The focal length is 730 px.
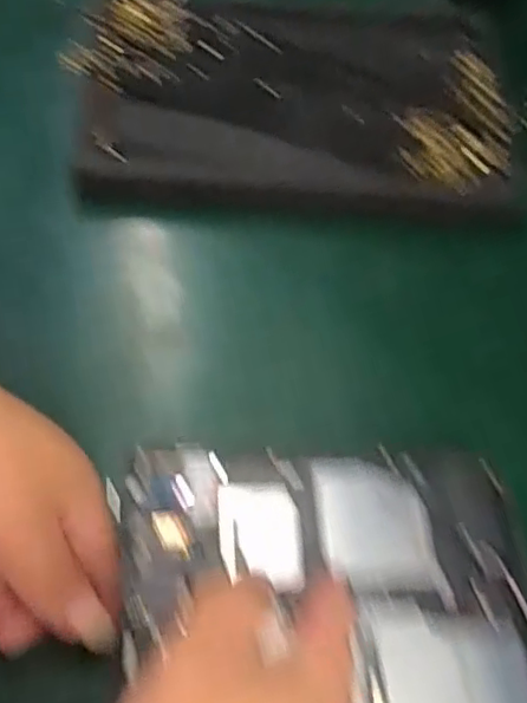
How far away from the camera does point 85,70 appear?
15.45 inches

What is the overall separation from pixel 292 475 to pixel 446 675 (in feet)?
0.291

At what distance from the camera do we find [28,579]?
0.839 ft

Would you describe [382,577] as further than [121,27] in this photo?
No

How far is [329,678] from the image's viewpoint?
0.224 meters

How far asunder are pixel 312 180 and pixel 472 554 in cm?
19.9

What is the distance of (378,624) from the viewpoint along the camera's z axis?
28.1 cm

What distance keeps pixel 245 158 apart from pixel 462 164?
120 mm

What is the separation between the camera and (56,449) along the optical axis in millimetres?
266

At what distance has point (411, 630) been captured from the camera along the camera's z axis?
28.2 cm

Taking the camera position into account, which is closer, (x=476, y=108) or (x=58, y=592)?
(x=58, y=592)

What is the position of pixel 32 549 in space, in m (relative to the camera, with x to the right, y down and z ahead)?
(-0.081, 0.069, 0.256)

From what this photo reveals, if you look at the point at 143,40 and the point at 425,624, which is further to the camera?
the point at 143,40

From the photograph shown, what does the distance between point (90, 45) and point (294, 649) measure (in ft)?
1.105

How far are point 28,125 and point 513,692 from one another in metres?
0.340

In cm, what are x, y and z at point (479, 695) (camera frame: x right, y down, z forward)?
(7.7, 12.2, 27.8)

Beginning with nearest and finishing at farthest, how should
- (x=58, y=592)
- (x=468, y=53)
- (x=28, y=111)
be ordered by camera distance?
(x=58, y=592), (x=28, y=111), (x=468, y=53)

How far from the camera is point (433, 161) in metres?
0.398

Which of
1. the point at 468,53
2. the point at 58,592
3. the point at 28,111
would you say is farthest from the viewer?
the point at 468,53

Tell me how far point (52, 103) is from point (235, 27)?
122 millimetres

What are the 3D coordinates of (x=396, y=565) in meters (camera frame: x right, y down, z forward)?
(0.050, 0.080, 0.285)

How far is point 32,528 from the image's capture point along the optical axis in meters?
0.256

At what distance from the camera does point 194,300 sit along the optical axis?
400 millimetres
